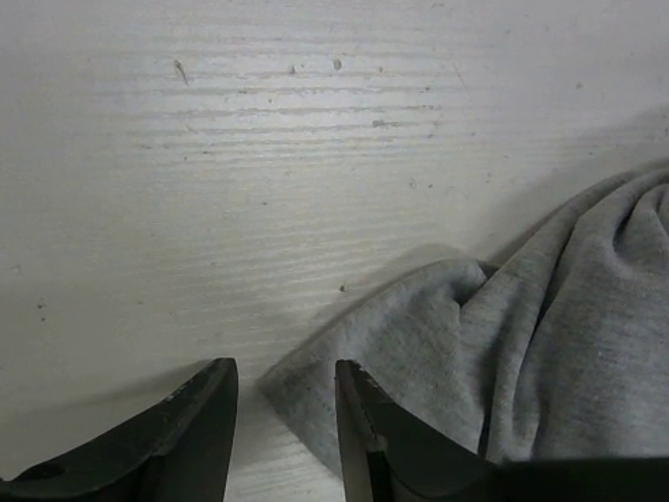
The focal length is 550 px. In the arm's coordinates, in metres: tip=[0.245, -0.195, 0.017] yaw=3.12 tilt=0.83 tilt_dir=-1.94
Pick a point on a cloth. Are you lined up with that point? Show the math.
Cloth: pixel (607, 342)
Spot straight below the gripper: (272, 366)
Offset right in the picture ≈ 0.084 m
Offset up in the picture ≈ 0.008 m
Picture right, in the arm's axes = (cos(yaw), sin(yaw)) = (cos(3.12), sin(3.12)) = (-1.000, 0.022)
Picture up, in the arm's axes = (-sin(yaw), cos(yaw)) = (-0.022, -1.000)
Move = offset right × picture right + offset up × picture up = 0.084 × (-1.000, 0.022) + 0.008 × (-0.022, -1.000) = (-0.084, -0.006) m
Target = tip + move = (0.245, -0.195) + (-0.084, -0.006) = (0.161, -0.201) m
Length of the move = √((-0.084)² + (-0.006)²) = 0.084 m
Lined up (within 0.02 m)? 0.084 ≥ 0.02, so no
